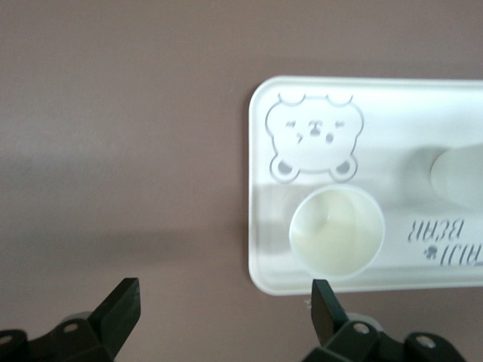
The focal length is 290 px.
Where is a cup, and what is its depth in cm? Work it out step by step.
Position in the image: (337, 225)
Edges: (289, 232), (384, 232)
Span in the image = 384 - 289 = 95 px
True span ≈ 9.4 cm
Depth = focal length · true span / span in the image = 290 · 9.4 / 95 = 28.7 cm
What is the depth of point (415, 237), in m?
0.323
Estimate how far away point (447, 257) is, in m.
0.330
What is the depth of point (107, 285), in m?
0.301
